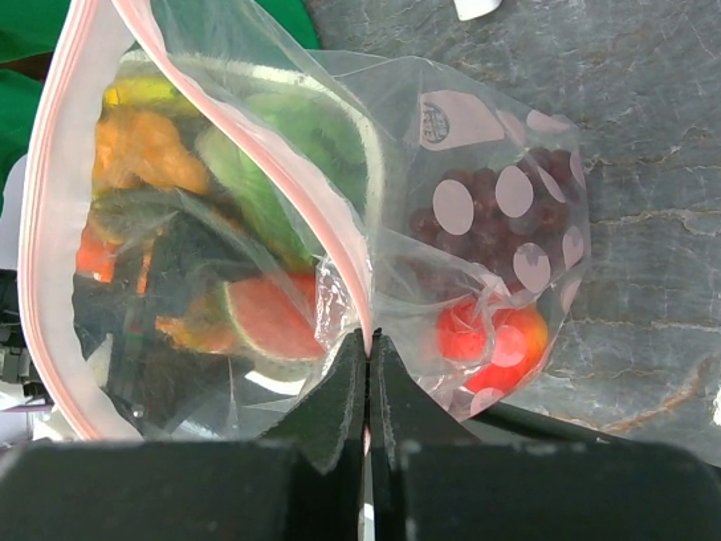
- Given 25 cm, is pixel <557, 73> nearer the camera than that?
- No.
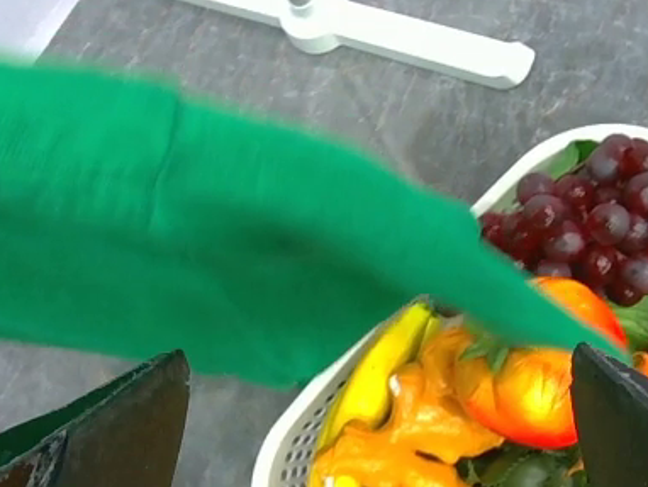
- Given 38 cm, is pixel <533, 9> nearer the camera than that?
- No.
